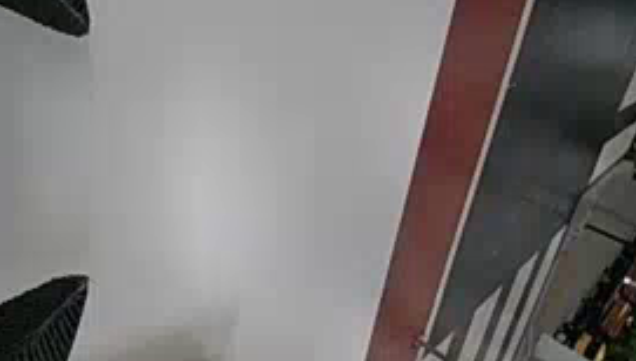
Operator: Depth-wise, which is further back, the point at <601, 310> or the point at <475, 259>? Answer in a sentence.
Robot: From the camera's viewpoint, the farther of the point at <601, 310> and the point at <475, 259> is the point at <601, 310>.
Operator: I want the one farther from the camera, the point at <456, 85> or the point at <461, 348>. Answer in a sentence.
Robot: Depth comparison of the point at <456, 85> and the point at <461, 348>: the farther is the point at <461, 348>.
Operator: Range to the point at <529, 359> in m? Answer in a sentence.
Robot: As far as I can tell, the point at <529, 359> is 7.21 m from the camera.
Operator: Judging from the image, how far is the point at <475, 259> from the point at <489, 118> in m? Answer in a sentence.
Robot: Going straight from the point at <475, 259> to the point at <489, 118> covers 1.29 m.
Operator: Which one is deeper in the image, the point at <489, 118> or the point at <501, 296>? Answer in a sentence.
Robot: Of the point at <501, 296> and the point at <489, 118>, the one sitting further away is the point at <501, 296>.
